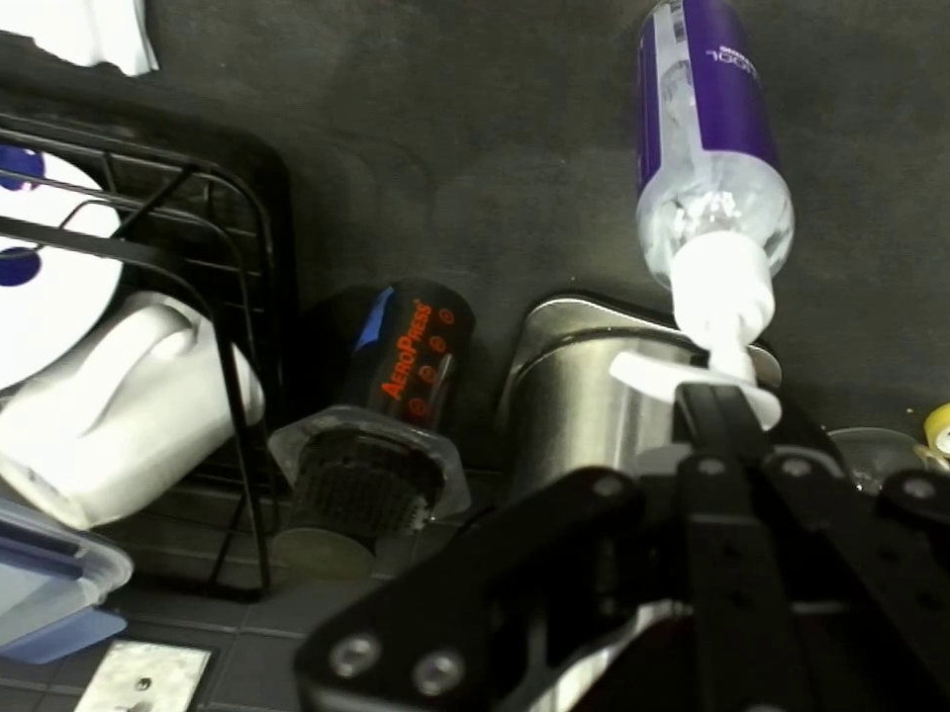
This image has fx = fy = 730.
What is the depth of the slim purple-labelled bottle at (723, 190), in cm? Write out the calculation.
Real span ~ 4.3 cm
Endpoints: (637, 190), (789, 190)
Span in the image = 789 - 637 = 152 px
Distance from the camera = focal length * real span / span in the image = 730 * 4.3 / 152 = 20.7 cm
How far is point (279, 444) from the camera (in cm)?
36.0
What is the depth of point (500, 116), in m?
0.36
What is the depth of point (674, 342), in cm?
42.9
